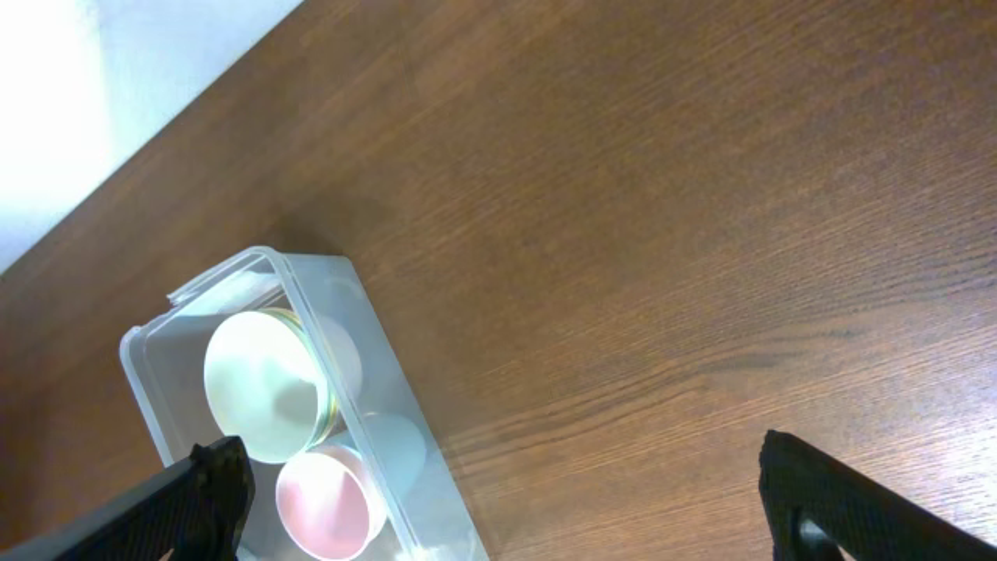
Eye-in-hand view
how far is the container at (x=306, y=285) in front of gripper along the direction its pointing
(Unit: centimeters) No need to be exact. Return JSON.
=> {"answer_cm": 25}
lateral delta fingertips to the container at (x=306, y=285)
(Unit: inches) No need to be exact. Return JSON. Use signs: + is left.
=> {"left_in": 5}
